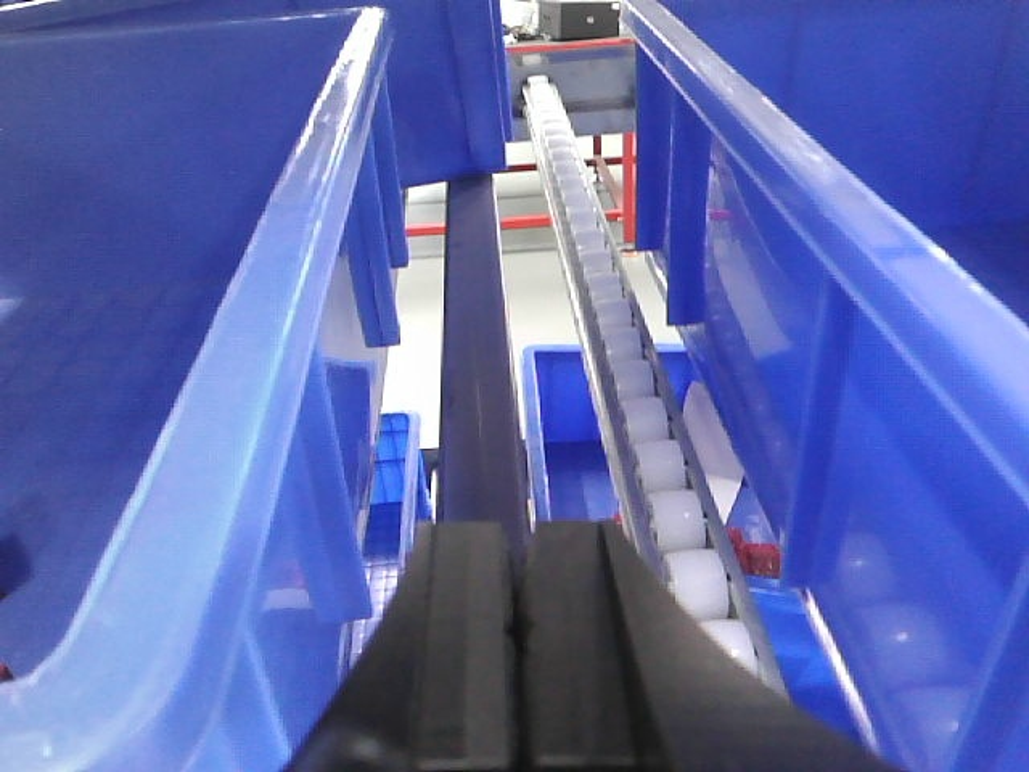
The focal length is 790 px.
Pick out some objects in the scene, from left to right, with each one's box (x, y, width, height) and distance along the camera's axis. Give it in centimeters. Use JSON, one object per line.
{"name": "blue plastic bin", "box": [0, 10, 396, 760], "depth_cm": 54.3}
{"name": "blue plastic bin", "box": [0, 0, 511, 187], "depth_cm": 59.8}
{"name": "roller track", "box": [523, 77, 260, 613], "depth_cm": 36.5}
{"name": "blue plastic bin", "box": [625, 0, 404, 772], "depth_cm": 22.3}

